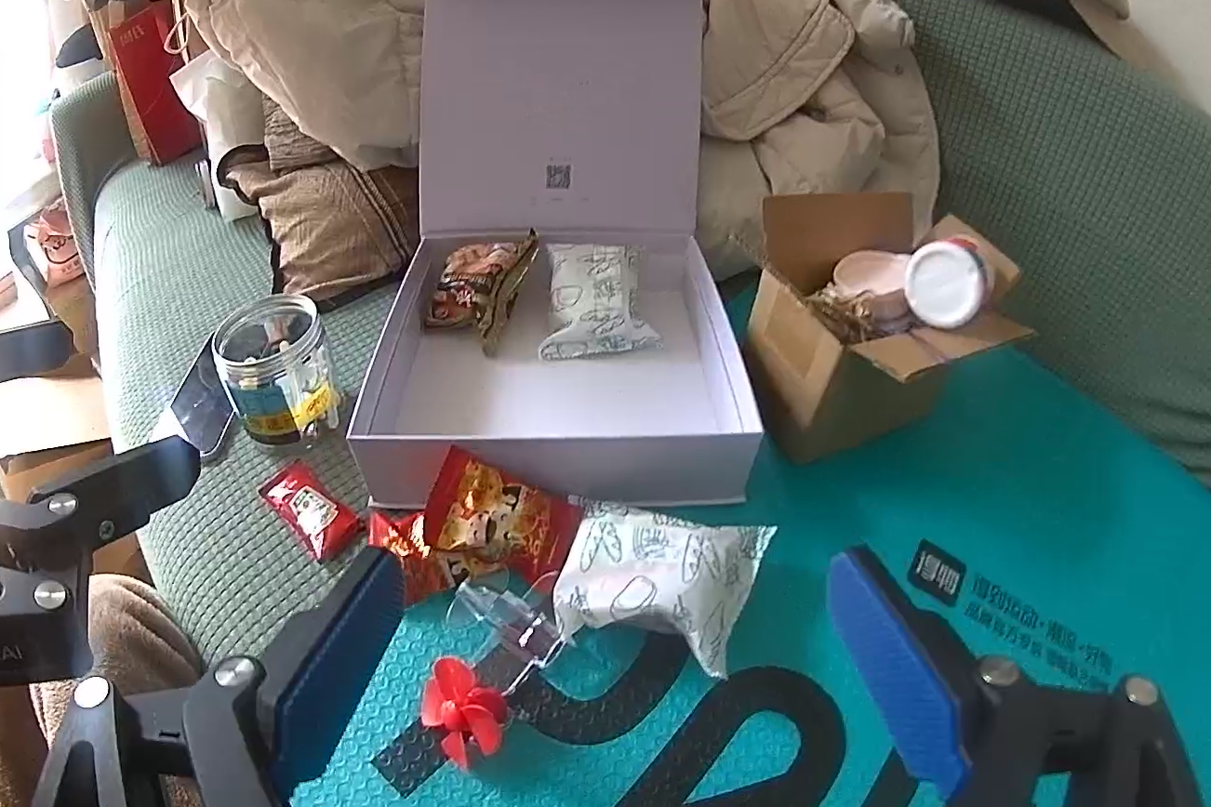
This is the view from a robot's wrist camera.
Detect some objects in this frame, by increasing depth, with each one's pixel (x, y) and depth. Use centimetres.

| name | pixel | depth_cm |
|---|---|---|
| red flower | [454, 702] | 21.5 |
| white snack packet | [641, 568] | 25.8 |
| red snack packet | [425, 574] | 26.7 |
| red snack packet | [475, 510] | 27.4 |
| white jar | [948, 282] | 28.2 |
| clear plastic jar | [272, 355] | 29.6 |
| red snack packet | [324, 525] | 29.6 |
| brown cardboard box | [818, 395] | 31.8 |
| white snack packet | [594, 288] | 40.4 |

